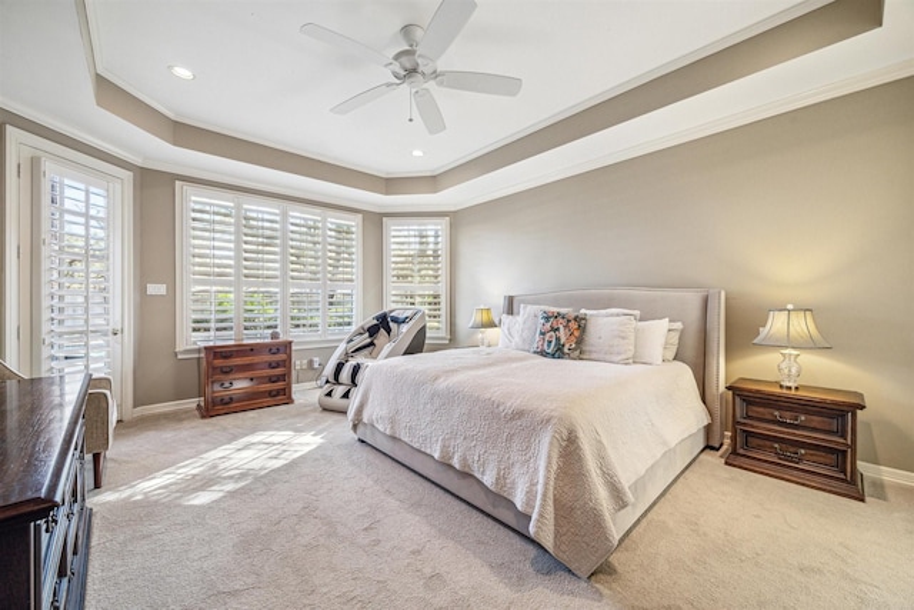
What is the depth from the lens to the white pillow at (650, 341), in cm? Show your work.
Edges: (651, 320), (651, 365)
Actual size across the view ≈ 36.1 cm
Size in pixels = 365 - 320 = 45 px
Focal length ≈ 370 px
Distance = focal length · actual size / size in pixels = 370 · 36.1 / 45 = 296.8 cm
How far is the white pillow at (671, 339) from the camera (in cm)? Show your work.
Edges: (676, 321), (668, 361)
Actual size across the view ≈ 33.8 cm
Size in pixels = √((676 - 668)² + (361 - 321)²) = 41 px
Distance = focal length · actual size / size in pixels = 370 · 33.8 / 41 = 305.0 cm
